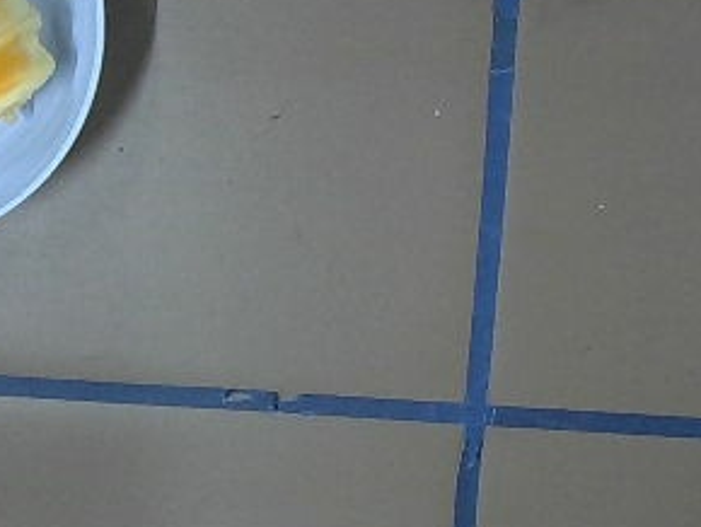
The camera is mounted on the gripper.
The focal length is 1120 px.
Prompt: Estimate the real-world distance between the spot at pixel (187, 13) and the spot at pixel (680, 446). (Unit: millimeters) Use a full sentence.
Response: The actual distance between the spot at pixel (187, 13) and the spot at pixel (680, 446) is close to 288 millimeters.

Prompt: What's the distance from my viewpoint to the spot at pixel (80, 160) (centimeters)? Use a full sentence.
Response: The camera is separated from the spot at pixel (80, 160) by 48.6 centimeters.

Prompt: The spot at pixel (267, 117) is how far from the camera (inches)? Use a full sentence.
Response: The distance from the camera to the spot at pixel (267, 117) is 18.6 inches.

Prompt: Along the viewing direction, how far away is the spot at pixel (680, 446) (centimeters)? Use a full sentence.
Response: In this image, the depth of the spot at pixel (680, 446) is roughly 50.3 centimeters.

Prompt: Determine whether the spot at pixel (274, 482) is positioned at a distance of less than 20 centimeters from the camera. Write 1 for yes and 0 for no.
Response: 0

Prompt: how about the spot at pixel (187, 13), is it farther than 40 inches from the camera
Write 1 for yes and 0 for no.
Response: 0

